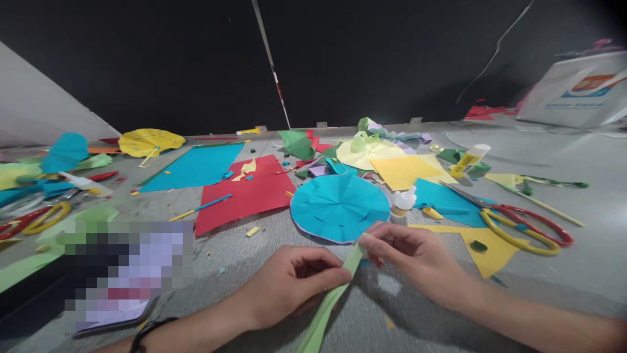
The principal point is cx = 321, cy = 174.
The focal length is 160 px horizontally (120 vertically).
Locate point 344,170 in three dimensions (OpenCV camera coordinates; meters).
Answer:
(0.061, -0.014, 0.425)

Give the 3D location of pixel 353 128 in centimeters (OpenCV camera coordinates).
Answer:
(14.2, -26.9, 70.3)

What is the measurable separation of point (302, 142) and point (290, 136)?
5.1 cm

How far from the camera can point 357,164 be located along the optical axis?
447 millimetres

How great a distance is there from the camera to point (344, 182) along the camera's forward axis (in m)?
0.367

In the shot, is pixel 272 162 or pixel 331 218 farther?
pixel 272 162

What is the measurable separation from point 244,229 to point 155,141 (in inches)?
28.16

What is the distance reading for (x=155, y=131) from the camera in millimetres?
617

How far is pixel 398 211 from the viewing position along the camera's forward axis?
0.941 ft

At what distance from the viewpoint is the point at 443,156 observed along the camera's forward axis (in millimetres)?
479

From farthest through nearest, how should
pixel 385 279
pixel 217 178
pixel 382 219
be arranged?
pixel 217 178
pixel 382 219
pixel 385 279

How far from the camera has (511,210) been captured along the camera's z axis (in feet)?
0.980

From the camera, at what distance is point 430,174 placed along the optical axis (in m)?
0.406

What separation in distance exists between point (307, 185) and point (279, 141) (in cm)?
36.6

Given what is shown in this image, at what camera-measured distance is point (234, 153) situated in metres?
0.573

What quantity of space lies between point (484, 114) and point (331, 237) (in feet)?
3.634

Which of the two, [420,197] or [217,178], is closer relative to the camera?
[420,197]

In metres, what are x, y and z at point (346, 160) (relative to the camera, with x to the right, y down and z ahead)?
(0.074, -0.053, 0.468)

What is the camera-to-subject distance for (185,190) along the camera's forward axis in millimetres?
416

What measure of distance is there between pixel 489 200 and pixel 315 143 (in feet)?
1.547

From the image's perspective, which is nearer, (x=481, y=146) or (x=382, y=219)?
(x=382, y=219)

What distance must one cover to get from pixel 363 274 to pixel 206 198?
381 millimetres

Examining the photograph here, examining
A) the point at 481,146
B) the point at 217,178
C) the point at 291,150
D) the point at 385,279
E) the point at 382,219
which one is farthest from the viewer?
the point at 291,150
